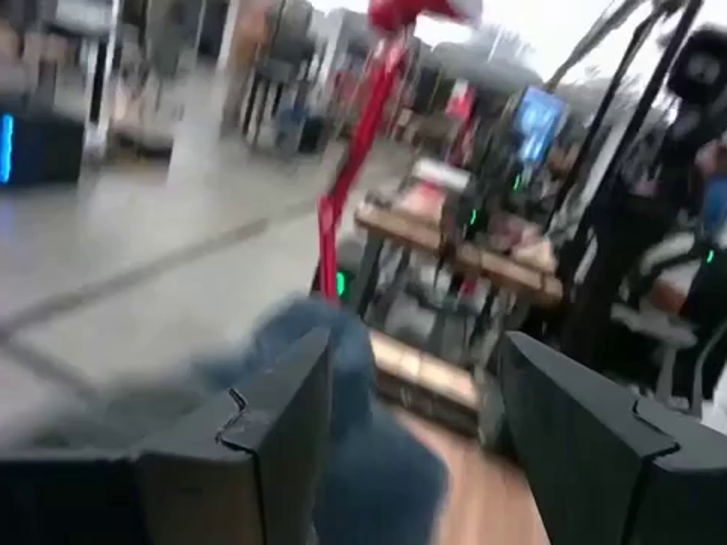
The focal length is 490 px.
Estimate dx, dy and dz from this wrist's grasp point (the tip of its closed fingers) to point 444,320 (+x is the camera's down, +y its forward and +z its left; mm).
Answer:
(257, 2725, -458)

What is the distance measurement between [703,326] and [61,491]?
7.715 feet

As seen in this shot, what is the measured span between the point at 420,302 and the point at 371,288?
886 mm

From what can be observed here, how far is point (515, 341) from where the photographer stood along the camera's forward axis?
0.10m

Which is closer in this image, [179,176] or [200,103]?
[179,176]

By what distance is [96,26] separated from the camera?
11.568 ft

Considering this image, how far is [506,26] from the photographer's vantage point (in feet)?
15.17

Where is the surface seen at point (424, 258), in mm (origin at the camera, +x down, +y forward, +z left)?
(-50, 1710, -215)

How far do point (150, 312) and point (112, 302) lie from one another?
0.564 feet

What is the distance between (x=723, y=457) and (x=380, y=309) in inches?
101.14

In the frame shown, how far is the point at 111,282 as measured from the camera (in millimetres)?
2378

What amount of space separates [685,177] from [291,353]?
64.1 cm

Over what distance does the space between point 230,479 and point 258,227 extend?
3.63m

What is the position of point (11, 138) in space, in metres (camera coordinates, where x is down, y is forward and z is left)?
(-0.750, 2.775, 1.971)

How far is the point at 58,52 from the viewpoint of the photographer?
10.433 ft

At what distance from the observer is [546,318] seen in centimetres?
176.8

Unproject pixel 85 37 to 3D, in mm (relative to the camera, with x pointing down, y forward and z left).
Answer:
(-1667, 3503, 1966)

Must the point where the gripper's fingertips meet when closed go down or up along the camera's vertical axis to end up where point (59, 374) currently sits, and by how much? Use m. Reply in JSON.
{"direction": "down", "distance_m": 0.341}

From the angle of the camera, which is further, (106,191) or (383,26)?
(106,191)

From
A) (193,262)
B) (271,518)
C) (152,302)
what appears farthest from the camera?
(193,262)

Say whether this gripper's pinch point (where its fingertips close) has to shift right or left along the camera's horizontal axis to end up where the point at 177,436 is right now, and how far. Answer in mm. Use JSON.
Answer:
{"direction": "left", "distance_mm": 37}

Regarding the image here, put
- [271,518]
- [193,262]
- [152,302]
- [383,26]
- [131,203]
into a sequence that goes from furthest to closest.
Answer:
[131,203]
[193,262]
[152,302]
[383,26]
[271,518]

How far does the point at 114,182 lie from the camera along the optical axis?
349.1 centimetres

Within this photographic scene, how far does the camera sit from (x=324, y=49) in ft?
17.74

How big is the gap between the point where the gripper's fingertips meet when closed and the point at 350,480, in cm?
23.5

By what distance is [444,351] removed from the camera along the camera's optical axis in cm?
249.3

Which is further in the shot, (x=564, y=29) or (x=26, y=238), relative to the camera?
(x=564, y=29)
